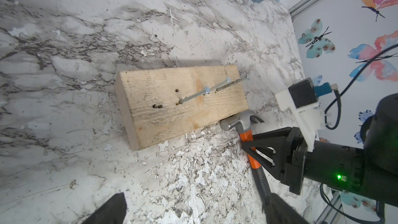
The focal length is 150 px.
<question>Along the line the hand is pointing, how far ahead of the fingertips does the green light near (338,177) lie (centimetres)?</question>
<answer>about 6.7 cm</answer>
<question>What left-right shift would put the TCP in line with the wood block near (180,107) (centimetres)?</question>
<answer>1.5 cm to the left</answer>
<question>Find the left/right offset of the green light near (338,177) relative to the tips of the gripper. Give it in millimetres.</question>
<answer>178 mm to the right</answer>
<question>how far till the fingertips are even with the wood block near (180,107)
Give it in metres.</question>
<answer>about 0.108 m</answer>
